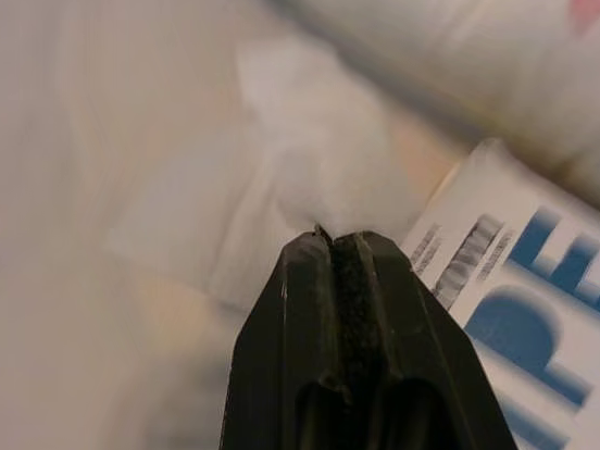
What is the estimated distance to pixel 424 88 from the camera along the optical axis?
21.1 cm

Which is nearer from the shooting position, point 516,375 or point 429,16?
point 516,375

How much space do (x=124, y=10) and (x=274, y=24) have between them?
0.353 ft

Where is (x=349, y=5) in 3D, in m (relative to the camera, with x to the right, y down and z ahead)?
(0.025, -0.109, 0.213)

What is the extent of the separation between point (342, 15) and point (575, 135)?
0.126 meters

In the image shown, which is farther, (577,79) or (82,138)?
(82,138)

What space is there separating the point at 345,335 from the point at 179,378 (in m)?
0.121

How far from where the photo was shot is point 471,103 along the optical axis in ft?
0.635

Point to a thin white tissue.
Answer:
(297, 157)

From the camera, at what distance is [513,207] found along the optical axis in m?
0.163

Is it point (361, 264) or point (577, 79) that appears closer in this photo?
point (361, 264)

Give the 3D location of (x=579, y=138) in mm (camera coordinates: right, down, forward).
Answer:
(100, -31, 158)

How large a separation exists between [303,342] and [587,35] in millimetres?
145

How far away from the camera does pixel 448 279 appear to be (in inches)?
6.18

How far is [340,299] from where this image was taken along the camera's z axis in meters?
0.073

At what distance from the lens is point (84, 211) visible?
8.21 inches

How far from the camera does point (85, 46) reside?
268 mm

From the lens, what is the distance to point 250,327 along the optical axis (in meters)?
0.070
